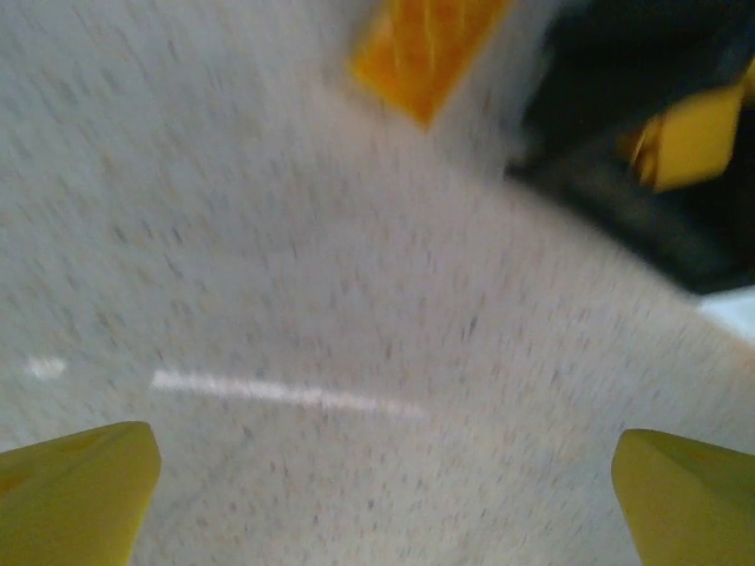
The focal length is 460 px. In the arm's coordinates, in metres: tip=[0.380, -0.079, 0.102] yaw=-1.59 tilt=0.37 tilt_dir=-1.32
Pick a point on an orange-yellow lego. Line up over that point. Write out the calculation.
Orange-yellow lego: pixel (427, 53)
Spot straight below the gripper: (299, 288)
Offset right in the picture ~ 0.040 m
Offset up in the picture ~ 0.080 m
Picture right, in the arm's axes = (cos(yaw), sin(yaw)) = (cos(-1.59), sin(-1.59)) = (-0.019, -1.000)
Picture up, in the arm's axes = (-sin(yaw), cos(yaw)) = (1.000, -0.019)
Move = offset right * picture right + offset up * picture up = 0.040 * (-0.019, -1.000) + 0.080 * (1.000, -0.019) = (0.079, -0.042) m
Goal = tip + move = (0.380, -0.079) + (0.079, -0.042) = (0.459, -0.121) m
Length of the move = sqrt(0.079**2 + (-0.042)**2) = 0.089 m
Lined up before moving (within 0.02 m)? 0.089 >= 0.02, so no
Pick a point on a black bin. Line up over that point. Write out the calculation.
Black bin: pixel (612, 177)
Spot straight below the gripper: (299, 288)
Offset right in the picture ~ 0.102 m
Offset up in the picture ~ 0.042 m
Picture right, in the arm's axes = (cos(yaw), sin(yaw)) = (cos(-1.59), sin(-1.59)) = (-0.019, -1.000)
Picture up, in the arm's axes = (-sin(yaw), cos(yaw)) = (1.000, -0.019)
Move = offset right * picture right + offset up * picture up = 0.102 * (-0.019, -1.000) + 0.042 * (1.000, -0.019) = (0.040, -0.103) m
Goal = tip + move = (0.380, -0.079) + (0.040, -0.103) = (0.420, -0.182) m
Length of the move = sqrt(0.040**2 + (-0.103)**2) = 0.110 m
Lined up before moving (within 0.02 m)? 0.110 >= 0.02, so no
